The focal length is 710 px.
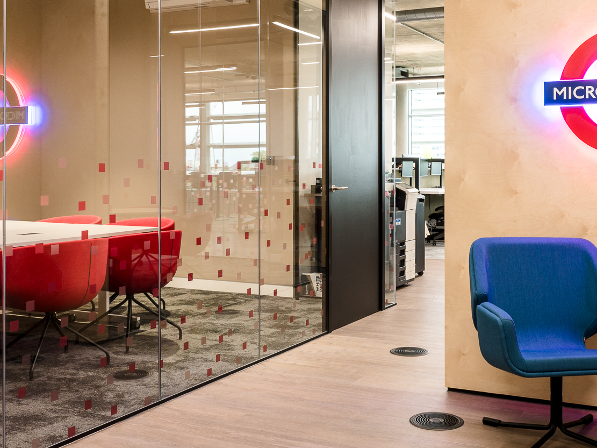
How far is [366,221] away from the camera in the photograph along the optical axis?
6.61 metres

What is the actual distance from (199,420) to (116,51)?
6.78ft

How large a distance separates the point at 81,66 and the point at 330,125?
8.62 ft

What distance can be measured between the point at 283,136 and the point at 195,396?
81.3 inches

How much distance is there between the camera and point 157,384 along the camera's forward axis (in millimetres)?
4385

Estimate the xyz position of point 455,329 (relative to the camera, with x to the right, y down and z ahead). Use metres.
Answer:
(1.00, 0.66, 4.50)

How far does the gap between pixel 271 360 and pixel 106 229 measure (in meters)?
1.84

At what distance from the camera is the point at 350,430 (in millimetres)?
3841

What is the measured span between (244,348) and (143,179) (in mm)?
1560

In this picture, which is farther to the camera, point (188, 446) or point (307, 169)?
point (307, 169)

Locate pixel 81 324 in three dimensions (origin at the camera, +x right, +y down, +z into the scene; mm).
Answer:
(-1128, 516, 3899)

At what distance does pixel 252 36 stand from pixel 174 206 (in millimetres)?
1488

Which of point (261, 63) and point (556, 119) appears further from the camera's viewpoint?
point (261, 63)

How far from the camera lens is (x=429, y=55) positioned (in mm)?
16247

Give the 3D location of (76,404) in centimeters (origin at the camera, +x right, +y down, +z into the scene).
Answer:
(-114, 92, 388)

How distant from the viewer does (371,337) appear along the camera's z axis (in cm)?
592

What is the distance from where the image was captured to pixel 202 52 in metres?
4.61

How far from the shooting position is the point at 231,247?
5045 millimetres

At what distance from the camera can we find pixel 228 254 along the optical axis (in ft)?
16.4

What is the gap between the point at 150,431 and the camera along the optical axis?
392cm
